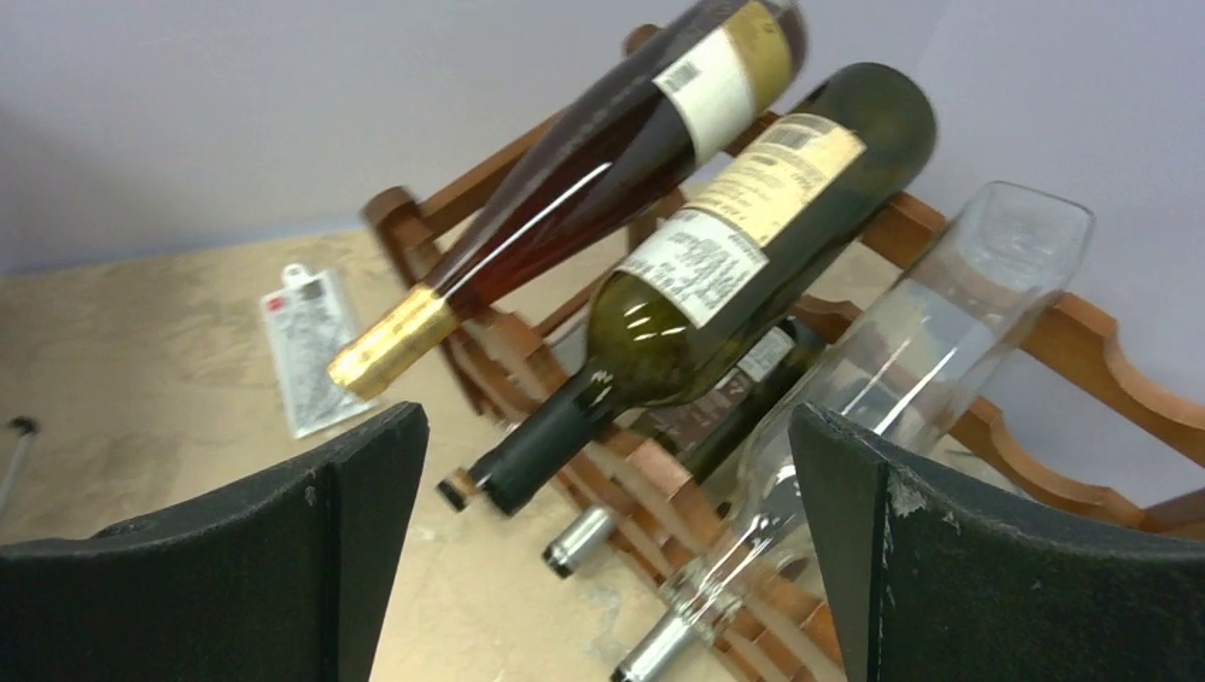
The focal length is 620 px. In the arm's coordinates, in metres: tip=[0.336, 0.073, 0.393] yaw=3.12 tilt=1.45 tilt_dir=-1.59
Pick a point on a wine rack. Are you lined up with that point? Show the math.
Wine rack: at (796, 632)
Going straight down, the gripper lands at: (633, 632)
Gap right in the image ≈ 0.068 m
Gap up in the image ≈ -0.033 m
Image right, in the arm's axes = (cos(yaw), sin(yaw)) = (cos(3.12), sin(3.12)) = (-1.000, 0.022)
Image up, in the arm's axes = (-sin(yaw), cos(yaw)) = (-0.022, -1.000)
Move = gap right × image right + gap up × image up = 0.068 × (-1.000, 0.022) + (-0.033) × (-0.022, -1.000) = (-0.067, 0.034) m
Target = tip + move = (0.336, 0.073) + (-0.067, 0.034) = (0.269, 0.107) m
Length of the move = √((-0.067)² + 0.034²) = 0.075 m
Lined up (within 0.02 m)? 0.075 ≥ 0.02, so no
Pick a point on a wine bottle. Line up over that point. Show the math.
Wine bottle: at (645, 127)
Going straight down, the gripper lands at: (633, 632)
Gap right in the image ≈ 0.015 m
Gap up in the image ≈ 0.199 m
Image right, in the arm's axes = (cos(yaw), sin(yaw)) = (cos(3.12), sin(3.12)) = (-1.000, 0.022)
Image up, in the arm's axes = (-sin(yaw), cos(yaw)) = (-0.022, -1.000)
Move = gap right × image right + gap up × image up = 0.015 × (-1.000, 0.022) + 0.199 × (-0.022, -1.000) = (-0.019, -0.199) m
Target = tip + move = (0.336, 0.073) + (-0.019, -0.199) = (0.317, -0.126) m
Length of the move = √((-0.019)² + (-0.199)²) = 0.200 m
Already lined up (within 0.02 m)? 0.200 ≥ 0.02, so no
